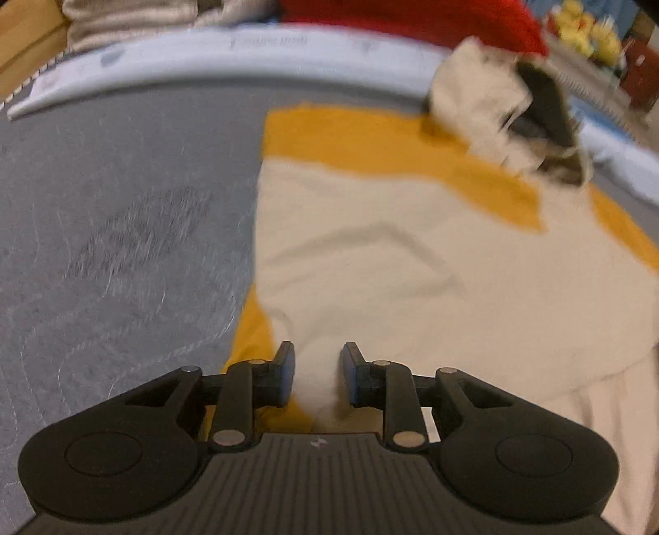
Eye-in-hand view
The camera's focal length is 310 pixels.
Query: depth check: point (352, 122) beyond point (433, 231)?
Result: yes
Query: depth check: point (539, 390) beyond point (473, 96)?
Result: no
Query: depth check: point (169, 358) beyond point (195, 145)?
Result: no
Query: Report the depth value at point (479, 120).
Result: From the lens, point (479, 120) is about 10.7 inches away.
